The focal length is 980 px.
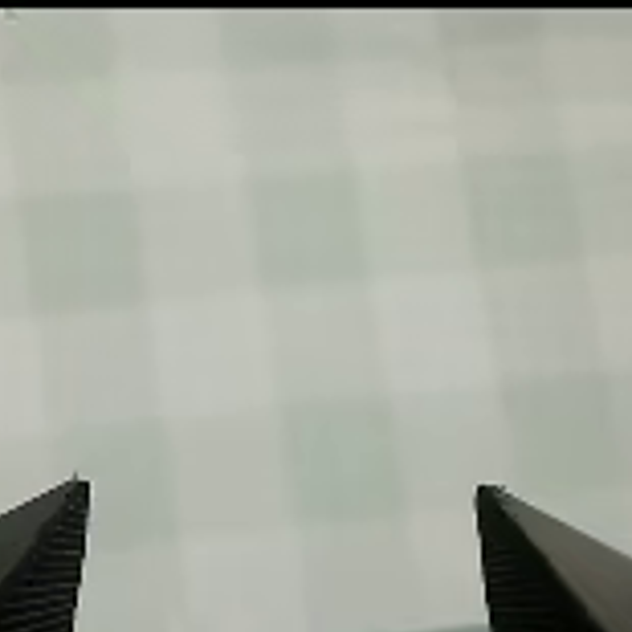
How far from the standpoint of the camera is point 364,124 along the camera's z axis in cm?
35.3

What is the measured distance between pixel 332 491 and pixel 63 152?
0.489 feet

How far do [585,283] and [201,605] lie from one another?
176 mm

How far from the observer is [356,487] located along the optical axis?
33.6 centimetres

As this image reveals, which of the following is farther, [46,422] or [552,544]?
[46,422]

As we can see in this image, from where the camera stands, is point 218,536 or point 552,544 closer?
point 552,544

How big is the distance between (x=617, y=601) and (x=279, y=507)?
0.25 meters

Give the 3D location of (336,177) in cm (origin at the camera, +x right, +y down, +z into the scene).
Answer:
(0.7, -4.9, 35.0)

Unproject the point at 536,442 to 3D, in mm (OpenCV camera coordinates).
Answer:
(78, 45, 345)

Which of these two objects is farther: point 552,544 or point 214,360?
point 214,360

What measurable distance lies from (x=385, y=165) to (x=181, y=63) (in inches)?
3.16

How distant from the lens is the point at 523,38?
0.36m

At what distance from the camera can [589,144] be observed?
0.36m

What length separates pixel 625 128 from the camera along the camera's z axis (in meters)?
0.36

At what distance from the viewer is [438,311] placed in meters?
0.35

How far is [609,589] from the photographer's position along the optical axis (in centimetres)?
8.8

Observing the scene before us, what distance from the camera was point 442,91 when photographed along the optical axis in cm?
35.8

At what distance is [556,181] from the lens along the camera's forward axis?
35.9 cm

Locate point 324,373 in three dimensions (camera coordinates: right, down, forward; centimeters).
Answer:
(0.3, 2.0, 34.0)

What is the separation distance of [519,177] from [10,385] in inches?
7.62

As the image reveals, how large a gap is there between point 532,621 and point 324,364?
0.24 meters
